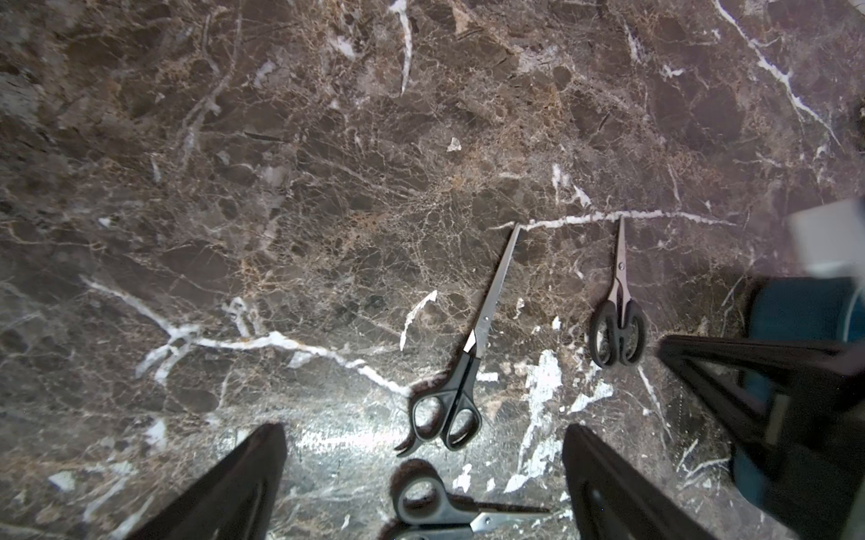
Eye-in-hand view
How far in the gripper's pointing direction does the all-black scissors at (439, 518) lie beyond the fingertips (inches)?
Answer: 1.8 in in the pointing direction.
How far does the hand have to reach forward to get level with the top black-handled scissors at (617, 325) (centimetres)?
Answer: 14.3 cm from the fingertips.
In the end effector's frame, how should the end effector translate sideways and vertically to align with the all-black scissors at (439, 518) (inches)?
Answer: It's 0.4 in right and 5.5 in down in the gripper's frame.
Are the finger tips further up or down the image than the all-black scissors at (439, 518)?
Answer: The finger tips are further up in the image.
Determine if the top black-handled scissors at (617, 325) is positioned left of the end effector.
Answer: nope
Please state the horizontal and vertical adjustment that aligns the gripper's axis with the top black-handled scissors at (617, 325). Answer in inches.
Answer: Move 6.4 in right and 2.6 in down.
